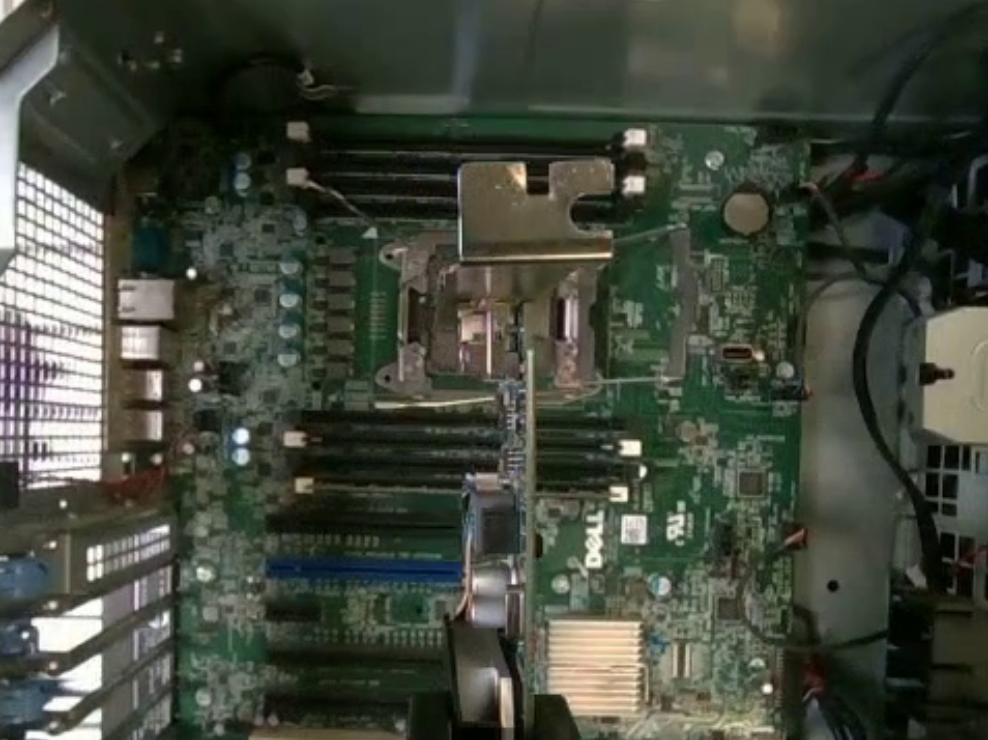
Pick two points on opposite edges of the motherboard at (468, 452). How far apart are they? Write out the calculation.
Actual span ≈ 28.6 cm
Edges: (170, 455), (798, 450)
Span in pixels = √((798 - 170)² + (455 - 450)²) = 628 px
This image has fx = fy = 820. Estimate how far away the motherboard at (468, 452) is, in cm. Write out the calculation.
Depth = focal length × actual span / span in pixels = 820 × 28.6 / 628 = 37.3 cm
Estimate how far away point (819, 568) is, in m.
0.382
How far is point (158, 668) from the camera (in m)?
0.359
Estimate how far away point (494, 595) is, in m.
0.147
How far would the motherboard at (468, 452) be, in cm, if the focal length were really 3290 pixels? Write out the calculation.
Depth = focal length × actual span / span in pixels = 3290 × 28.6 / 628 = 149.8 cm
